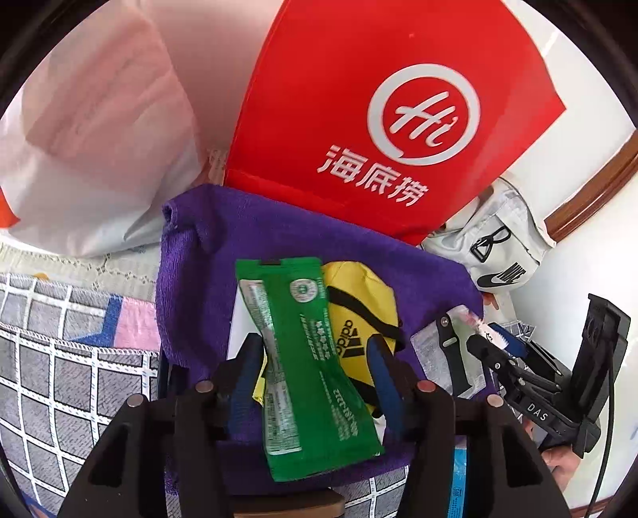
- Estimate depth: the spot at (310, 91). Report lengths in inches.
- Measured from the camera, the spot at (310, 91) is 4.6 inches away.
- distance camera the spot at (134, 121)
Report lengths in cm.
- The spot at (134, 121) lies at roughly 7.9 centimeters from the camera.
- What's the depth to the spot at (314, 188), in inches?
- The range from the camera to the spot at (314, 188) is 7.4 inches.
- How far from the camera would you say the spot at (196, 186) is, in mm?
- In camera coordinates, the spot at (196, 186) has a depth of 173 millimeters.
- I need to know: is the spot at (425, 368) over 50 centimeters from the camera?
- No
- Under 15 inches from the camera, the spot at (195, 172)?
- Yes
